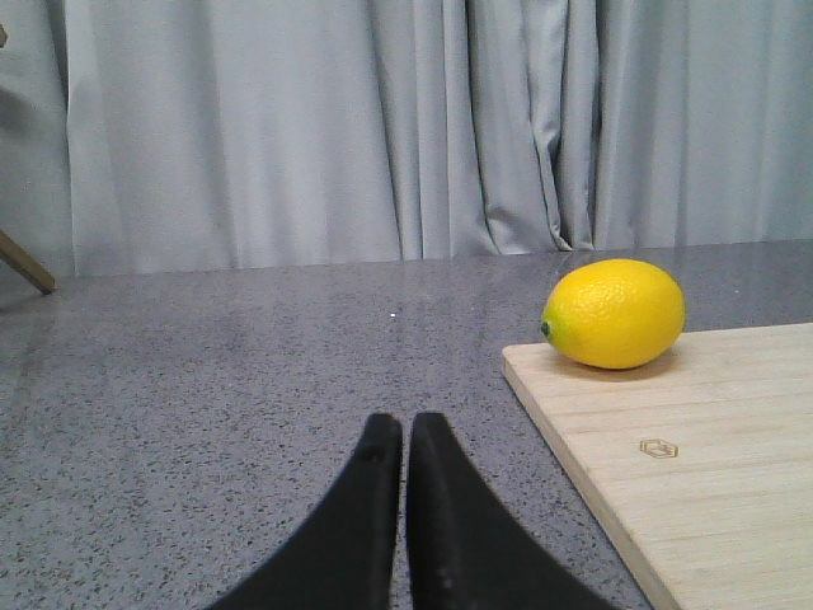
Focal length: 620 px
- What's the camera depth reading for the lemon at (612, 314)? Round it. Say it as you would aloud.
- Thirty-five centimetres.
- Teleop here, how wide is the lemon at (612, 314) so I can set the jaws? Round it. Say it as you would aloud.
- Eight centimetres.
